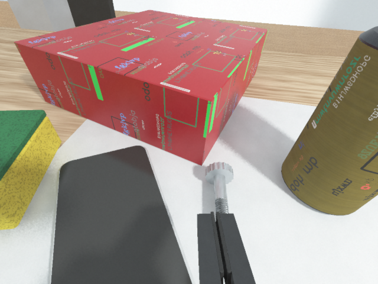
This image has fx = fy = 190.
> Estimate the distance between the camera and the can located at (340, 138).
Somewhere near 11.7cm.
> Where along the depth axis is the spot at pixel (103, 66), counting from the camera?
Around 16.8cm.
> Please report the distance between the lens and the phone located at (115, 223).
Somewhere near 13.3cm.
